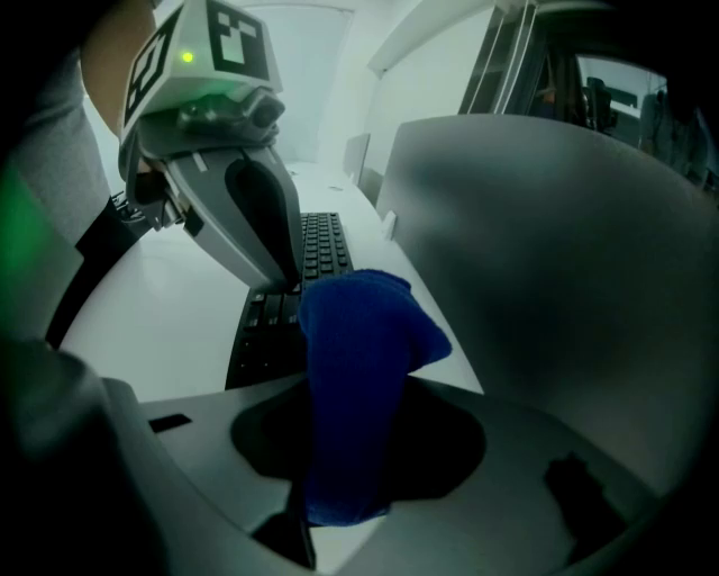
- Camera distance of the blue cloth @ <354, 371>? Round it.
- 7 cm
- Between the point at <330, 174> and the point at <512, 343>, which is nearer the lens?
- the point at <512, 343>
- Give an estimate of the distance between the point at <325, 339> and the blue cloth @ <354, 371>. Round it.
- 2 cm
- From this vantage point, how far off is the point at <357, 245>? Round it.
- 33 cm
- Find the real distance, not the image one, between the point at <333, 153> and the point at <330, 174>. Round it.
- 65 cm
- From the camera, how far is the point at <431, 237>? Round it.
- 24 cm
